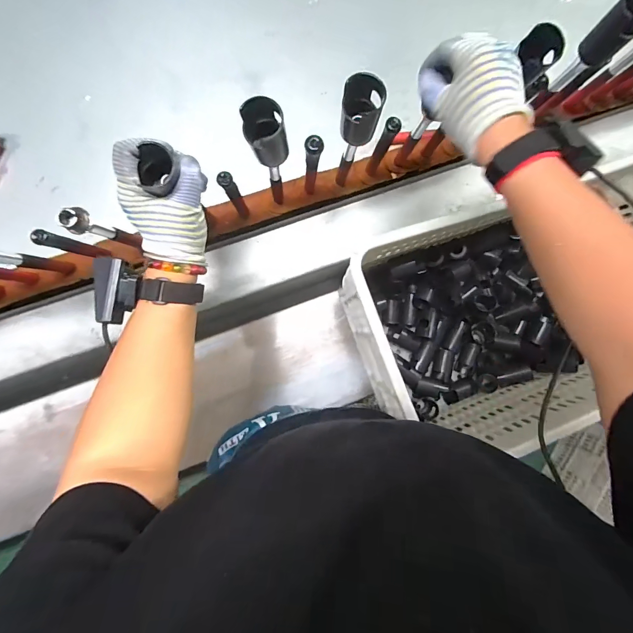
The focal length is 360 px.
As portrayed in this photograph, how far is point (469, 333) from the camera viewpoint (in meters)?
0.736

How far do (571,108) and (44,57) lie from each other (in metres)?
0.866

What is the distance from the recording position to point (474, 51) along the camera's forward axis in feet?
1.001

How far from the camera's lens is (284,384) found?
79.2cm

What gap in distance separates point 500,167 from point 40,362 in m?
0.691

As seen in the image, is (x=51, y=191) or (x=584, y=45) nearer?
(x=584, y=45)

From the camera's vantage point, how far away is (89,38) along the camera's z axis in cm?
58.7

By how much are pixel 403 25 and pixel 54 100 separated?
599mm

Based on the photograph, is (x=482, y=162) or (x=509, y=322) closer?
(x=482, y=162)

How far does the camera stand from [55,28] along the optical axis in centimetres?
57.8

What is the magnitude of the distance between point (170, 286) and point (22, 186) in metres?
0.408

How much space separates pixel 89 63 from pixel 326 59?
1.277 ft

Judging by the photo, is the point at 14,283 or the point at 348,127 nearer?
the point at 348,127

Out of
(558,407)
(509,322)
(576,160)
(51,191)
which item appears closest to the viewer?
(576,160)

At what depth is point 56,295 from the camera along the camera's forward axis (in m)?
0.584

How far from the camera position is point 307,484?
0.938ft

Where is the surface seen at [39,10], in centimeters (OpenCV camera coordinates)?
(-43.3, -48.2, 57.7)

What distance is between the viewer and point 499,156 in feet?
1.026

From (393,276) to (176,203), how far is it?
400 millimetres

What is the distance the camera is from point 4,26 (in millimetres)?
577

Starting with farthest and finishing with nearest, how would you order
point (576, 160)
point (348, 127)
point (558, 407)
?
point (558, 407) > point (348, 127) > point (576, 160)

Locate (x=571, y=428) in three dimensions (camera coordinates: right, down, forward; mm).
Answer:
(333, 146, 449)

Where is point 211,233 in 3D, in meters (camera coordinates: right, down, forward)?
(-0.161, -0.129, 0.561)
